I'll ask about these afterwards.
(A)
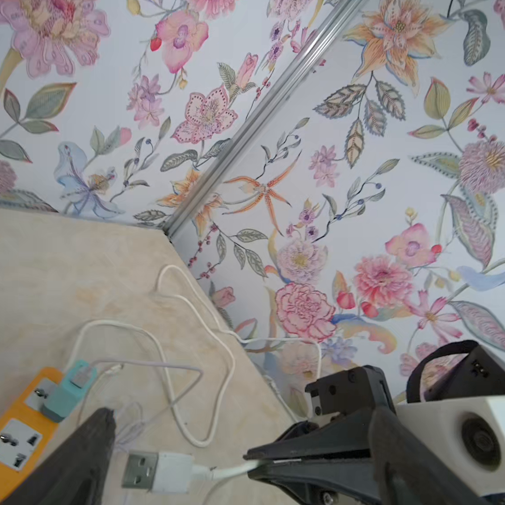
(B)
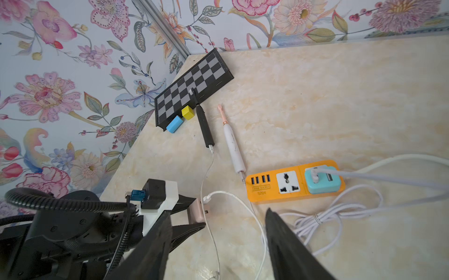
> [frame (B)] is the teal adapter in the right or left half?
right
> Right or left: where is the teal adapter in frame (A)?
left
